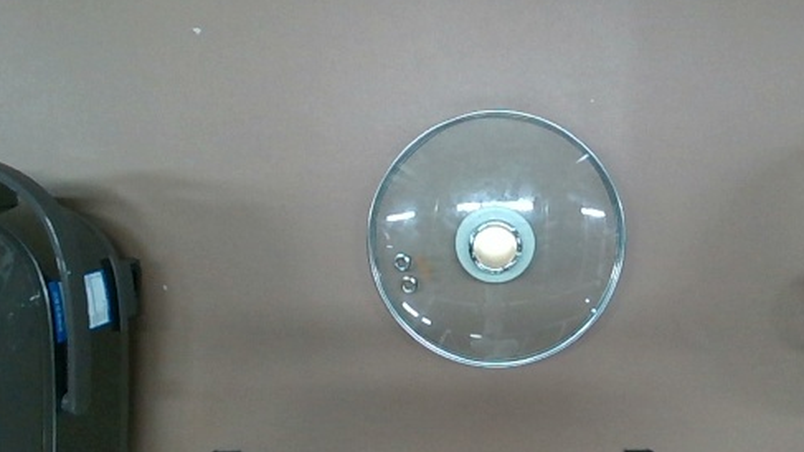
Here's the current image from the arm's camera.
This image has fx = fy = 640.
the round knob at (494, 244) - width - 4 cm
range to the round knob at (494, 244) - 58 cm
